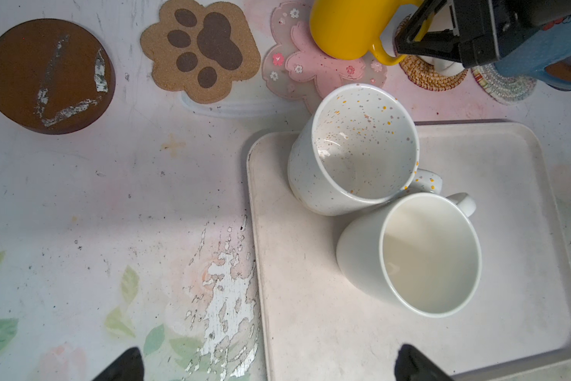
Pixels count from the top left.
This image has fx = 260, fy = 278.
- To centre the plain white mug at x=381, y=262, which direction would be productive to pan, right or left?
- Right.
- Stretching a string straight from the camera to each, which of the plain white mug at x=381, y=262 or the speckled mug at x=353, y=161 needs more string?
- The speckled mug.
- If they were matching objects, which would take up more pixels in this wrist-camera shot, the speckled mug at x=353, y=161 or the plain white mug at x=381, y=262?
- The plain white mug.
